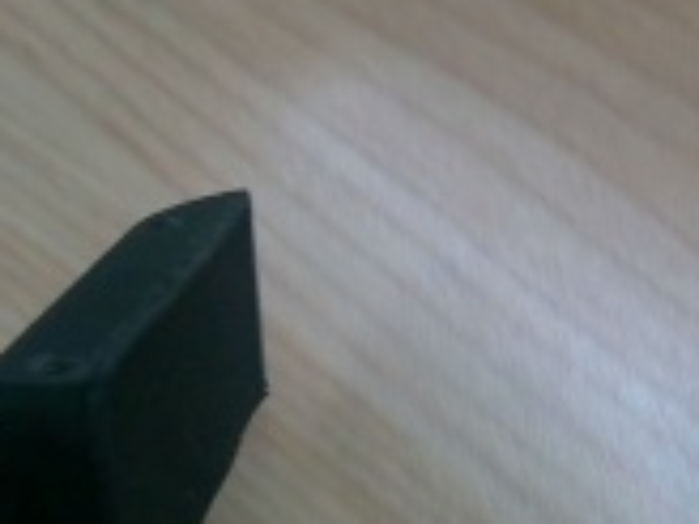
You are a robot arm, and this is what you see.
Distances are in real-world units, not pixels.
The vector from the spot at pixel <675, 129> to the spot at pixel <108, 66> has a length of 8.5 cm.
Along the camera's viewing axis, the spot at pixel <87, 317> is 7.4 cm out.
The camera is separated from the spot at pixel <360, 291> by 12.3 cm.
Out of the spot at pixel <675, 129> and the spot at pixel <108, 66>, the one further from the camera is the spot at pixel <108, 66>.
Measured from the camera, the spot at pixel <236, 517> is 11.4 cm away.
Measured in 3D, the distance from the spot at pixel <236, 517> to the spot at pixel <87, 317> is 4.8 cm.
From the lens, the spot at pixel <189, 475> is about 8.1 cm away.
